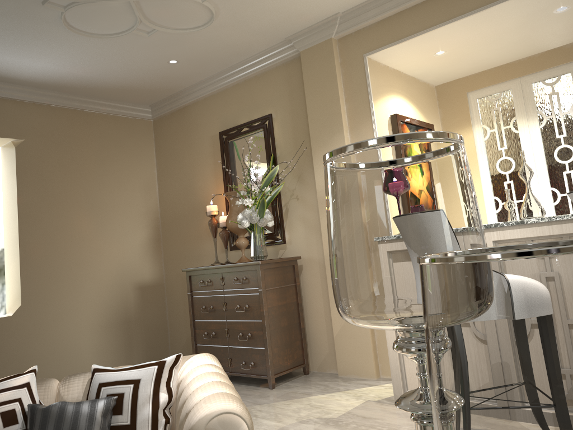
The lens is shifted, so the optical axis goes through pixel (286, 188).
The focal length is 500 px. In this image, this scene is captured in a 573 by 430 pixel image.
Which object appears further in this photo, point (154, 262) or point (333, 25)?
point (154, 262)

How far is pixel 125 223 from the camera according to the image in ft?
14.6

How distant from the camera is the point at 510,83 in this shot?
372cm

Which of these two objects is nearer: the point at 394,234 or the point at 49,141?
the point at 394,234

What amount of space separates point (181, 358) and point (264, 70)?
2831 mm

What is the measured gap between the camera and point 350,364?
3.22 m

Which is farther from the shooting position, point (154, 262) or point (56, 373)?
point (154, 262)

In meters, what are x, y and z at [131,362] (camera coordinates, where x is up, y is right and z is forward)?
(-1.49, -1.33, 4.25)

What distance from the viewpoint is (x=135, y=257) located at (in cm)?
445

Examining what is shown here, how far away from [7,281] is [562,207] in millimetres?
4166

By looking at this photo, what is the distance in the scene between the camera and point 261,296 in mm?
3212

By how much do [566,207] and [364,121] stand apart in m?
1.56

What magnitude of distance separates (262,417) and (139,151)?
2869 millimetres

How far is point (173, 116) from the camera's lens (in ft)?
15.2

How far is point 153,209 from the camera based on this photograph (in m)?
4.68

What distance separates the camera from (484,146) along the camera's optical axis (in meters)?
3.83

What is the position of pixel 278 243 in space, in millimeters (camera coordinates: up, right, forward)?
(-411, -56, 3680)

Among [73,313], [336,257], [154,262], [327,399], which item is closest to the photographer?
[336,257]

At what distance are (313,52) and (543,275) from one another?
319cm

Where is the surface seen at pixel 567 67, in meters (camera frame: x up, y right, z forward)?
(0.85, 1.97, 3.47)

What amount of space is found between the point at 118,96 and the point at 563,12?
3.47 metres

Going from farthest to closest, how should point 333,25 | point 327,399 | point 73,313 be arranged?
point 73,313
point 333,25
point 327,399

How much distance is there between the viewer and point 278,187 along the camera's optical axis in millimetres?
3469
